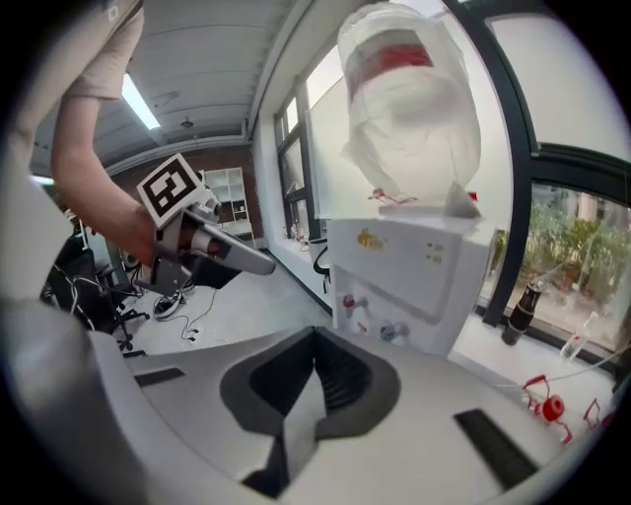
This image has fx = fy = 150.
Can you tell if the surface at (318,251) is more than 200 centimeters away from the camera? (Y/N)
N
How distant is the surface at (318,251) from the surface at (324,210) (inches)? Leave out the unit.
23.5
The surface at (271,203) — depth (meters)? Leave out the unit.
2.397
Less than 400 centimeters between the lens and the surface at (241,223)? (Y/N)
Y
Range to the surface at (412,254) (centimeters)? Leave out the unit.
15.8
